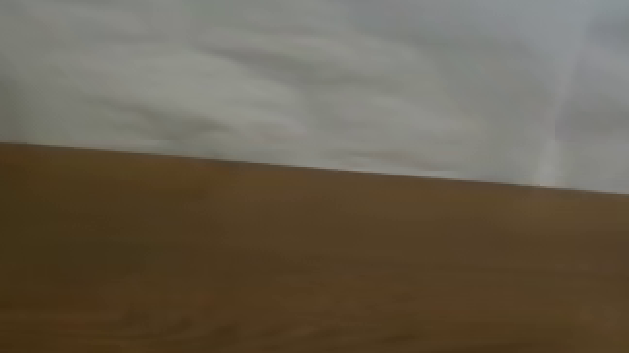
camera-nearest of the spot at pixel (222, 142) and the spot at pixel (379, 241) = spot at pixel (379, 241)
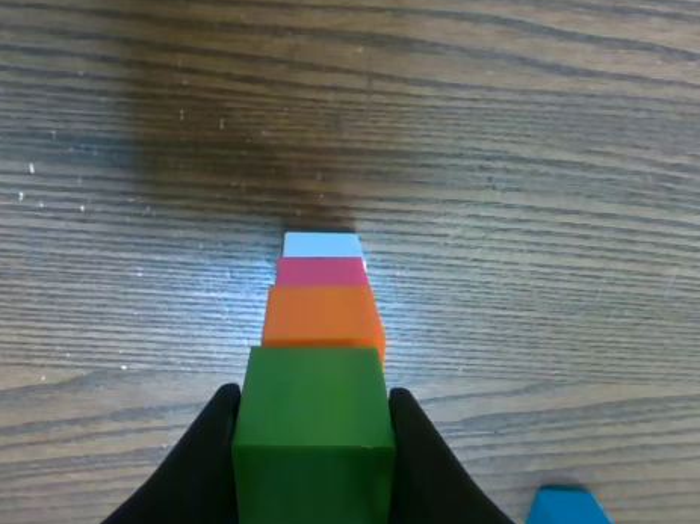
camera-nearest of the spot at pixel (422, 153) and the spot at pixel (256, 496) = spot at pixel (256, 496)
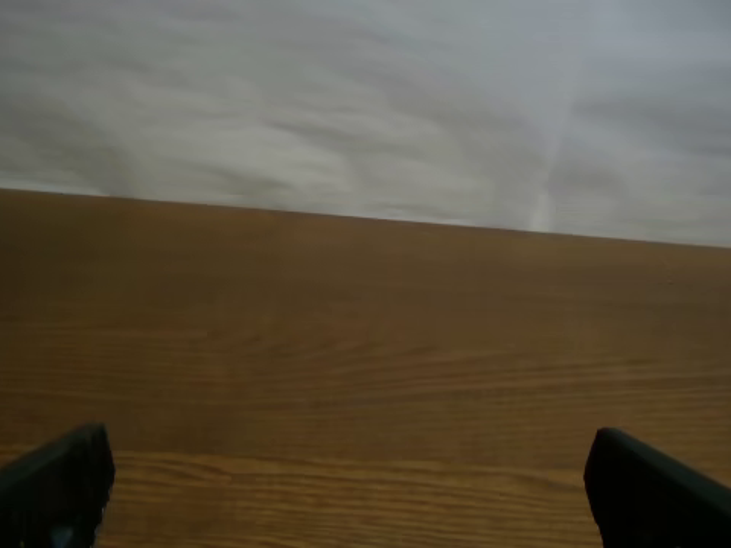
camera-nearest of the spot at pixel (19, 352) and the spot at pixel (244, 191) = spot at pixel (19, 352)
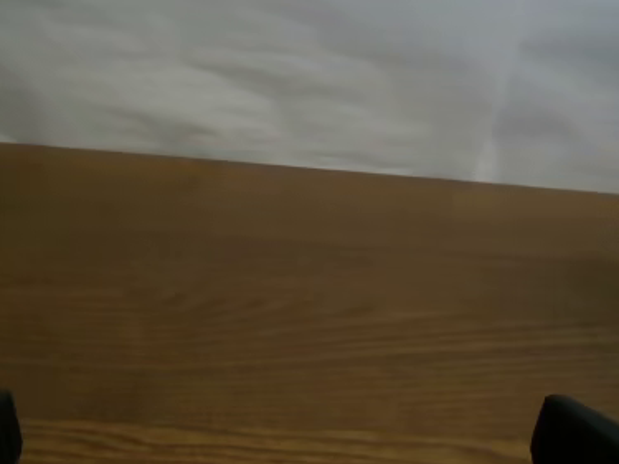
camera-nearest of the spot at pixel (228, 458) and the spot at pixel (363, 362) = spot at pixel (228, 458)
